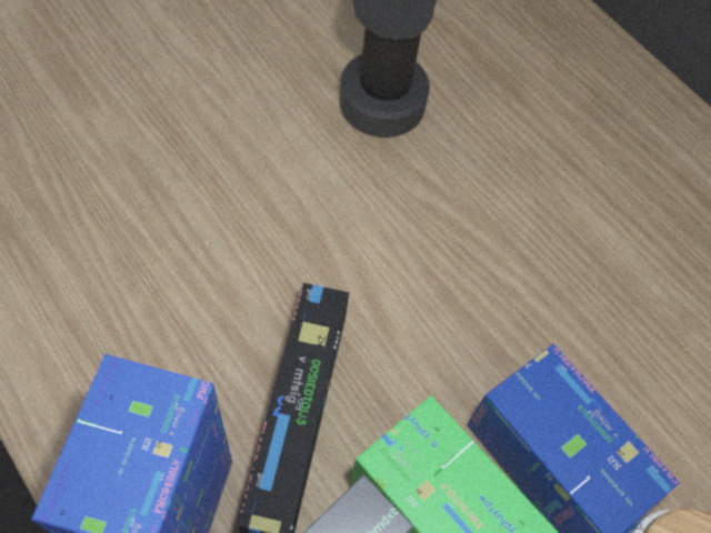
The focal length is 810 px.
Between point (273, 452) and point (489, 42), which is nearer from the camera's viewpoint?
point (273, 452)

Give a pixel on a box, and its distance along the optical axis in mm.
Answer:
[569,449], 550 mm

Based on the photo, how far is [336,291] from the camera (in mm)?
622

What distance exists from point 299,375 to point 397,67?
0.281 m

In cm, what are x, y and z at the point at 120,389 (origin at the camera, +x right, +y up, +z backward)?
(-13.0, -6.8, -44.9)

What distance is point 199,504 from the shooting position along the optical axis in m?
0.509

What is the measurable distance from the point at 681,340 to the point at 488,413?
0.205 metres

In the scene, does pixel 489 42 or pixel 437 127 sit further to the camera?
pixel 489 42

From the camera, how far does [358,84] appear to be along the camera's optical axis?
737mm

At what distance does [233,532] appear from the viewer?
57.8cm

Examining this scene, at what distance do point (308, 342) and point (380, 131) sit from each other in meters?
0.235

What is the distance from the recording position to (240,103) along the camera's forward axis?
2.500 feet

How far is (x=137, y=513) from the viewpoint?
1.372 feet

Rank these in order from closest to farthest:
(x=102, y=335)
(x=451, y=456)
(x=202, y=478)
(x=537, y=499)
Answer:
1. (x=202, y=478)
2. (x=451, y=456)
3. (x=537, y=499)
4. (x=102, y=335)

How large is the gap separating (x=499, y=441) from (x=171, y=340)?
0.868ft

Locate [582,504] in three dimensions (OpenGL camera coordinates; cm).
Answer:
(14.9, -15.6, -53.3)

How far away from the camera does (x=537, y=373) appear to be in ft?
1.887

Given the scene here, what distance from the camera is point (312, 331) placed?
0.605 meters
